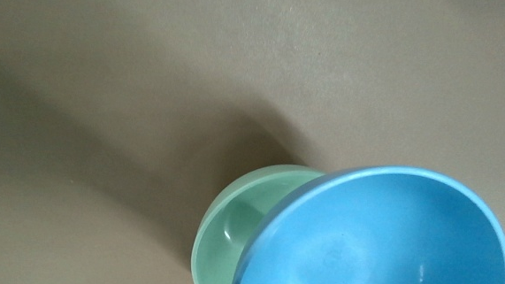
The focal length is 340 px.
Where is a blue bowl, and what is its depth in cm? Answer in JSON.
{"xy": [383, 263], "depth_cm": 19.8}
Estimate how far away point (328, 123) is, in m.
0.27
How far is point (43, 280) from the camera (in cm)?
27.4
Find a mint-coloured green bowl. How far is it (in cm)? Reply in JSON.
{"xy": [237, 210], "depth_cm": 27.6}
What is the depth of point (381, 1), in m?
0.24
